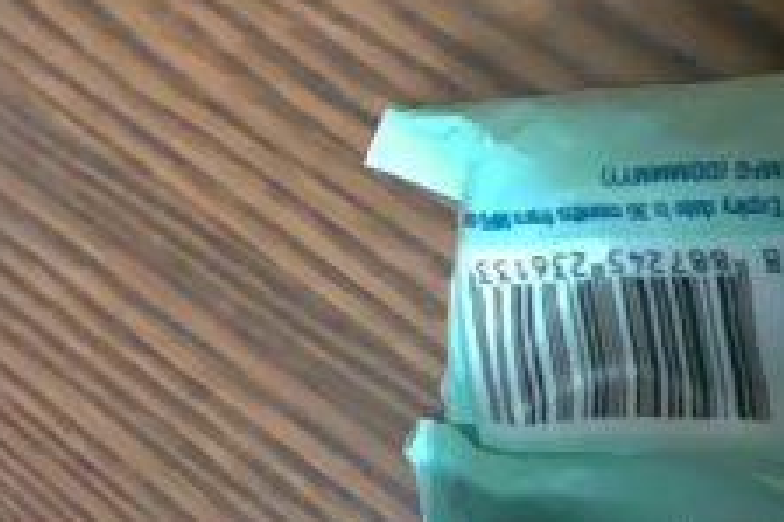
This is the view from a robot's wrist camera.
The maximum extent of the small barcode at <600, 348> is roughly 2.4 centimeters.
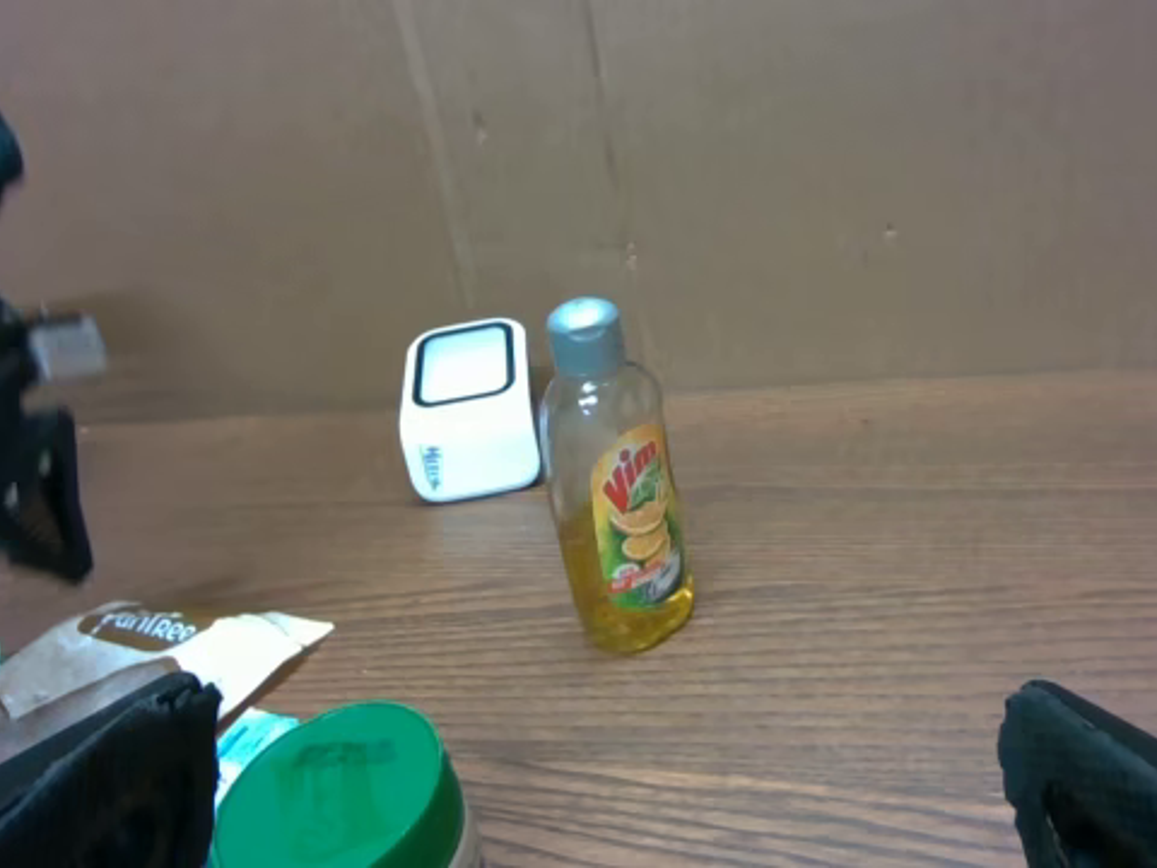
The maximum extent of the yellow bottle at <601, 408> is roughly 16.6 centimeters.
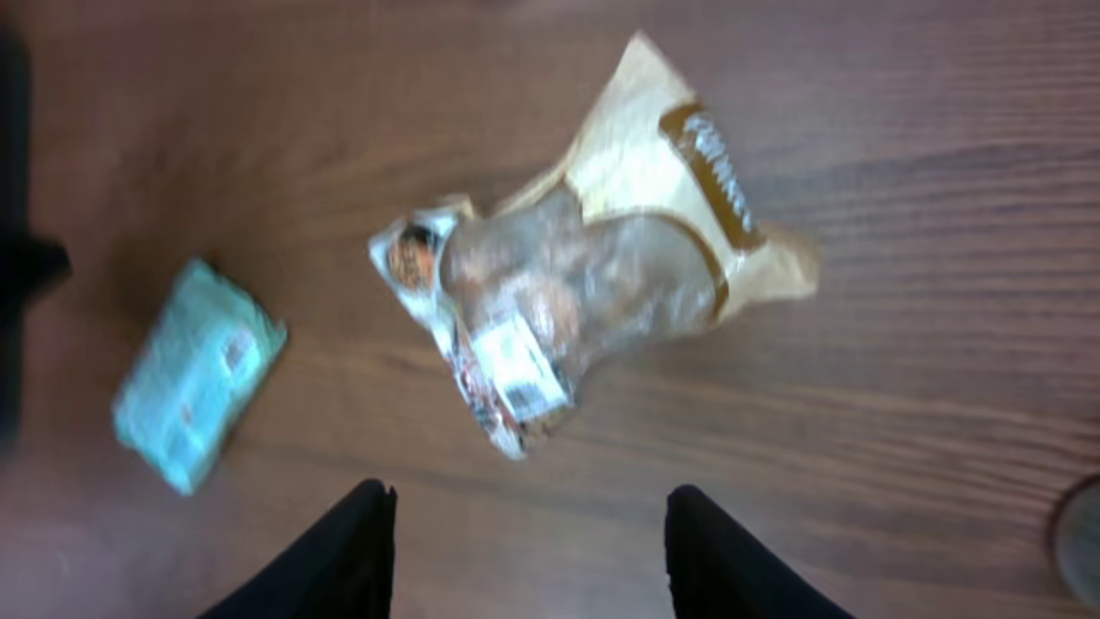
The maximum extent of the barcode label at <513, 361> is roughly 5.1 centimeters.
